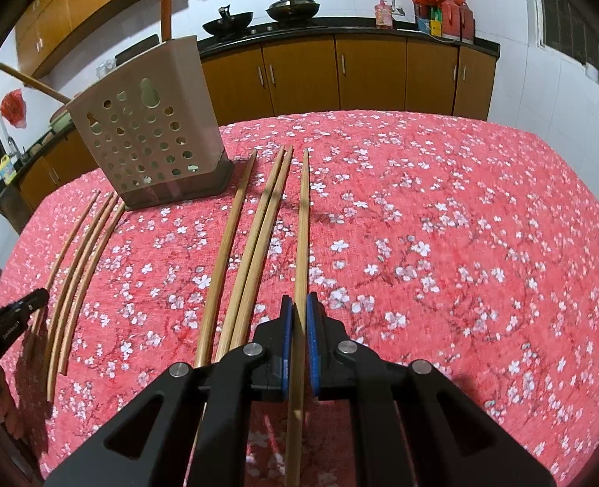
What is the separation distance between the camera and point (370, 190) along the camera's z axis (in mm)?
189

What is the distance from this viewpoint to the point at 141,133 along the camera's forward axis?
15.4 centimetres

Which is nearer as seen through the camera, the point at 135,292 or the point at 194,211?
the point at 135,292

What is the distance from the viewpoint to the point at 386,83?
3.581 ft

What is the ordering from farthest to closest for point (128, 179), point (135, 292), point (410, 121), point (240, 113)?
point (240, 113) → point (410, 121) → point (128, 179) → point (135, 292)

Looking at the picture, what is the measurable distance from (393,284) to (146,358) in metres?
0.160

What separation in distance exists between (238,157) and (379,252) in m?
0.189

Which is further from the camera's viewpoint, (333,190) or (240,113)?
(240,113)

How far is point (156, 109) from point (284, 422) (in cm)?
22.0

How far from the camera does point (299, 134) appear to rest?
26.8 centimetres

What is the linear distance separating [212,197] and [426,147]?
237 millimetres

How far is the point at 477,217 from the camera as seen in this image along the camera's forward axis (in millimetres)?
157

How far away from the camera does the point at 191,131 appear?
162 mm

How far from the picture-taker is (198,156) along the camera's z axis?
182 mm

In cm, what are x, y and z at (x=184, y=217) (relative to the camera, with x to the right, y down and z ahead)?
(-10.2, -2.3, 19.5)

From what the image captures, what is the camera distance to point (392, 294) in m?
0.128

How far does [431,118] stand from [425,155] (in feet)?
0.455

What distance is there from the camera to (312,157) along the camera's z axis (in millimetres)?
231

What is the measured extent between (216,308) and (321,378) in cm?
9.0

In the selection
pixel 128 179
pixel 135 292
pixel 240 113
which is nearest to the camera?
pixel 135 292

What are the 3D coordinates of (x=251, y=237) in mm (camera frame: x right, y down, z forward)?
(-34, -4, 169)

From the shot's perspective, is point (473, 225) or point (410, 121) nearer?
point (473, 225)

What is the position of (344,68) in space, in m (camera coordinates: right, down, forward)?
(0.245, -0.944, 1.028)
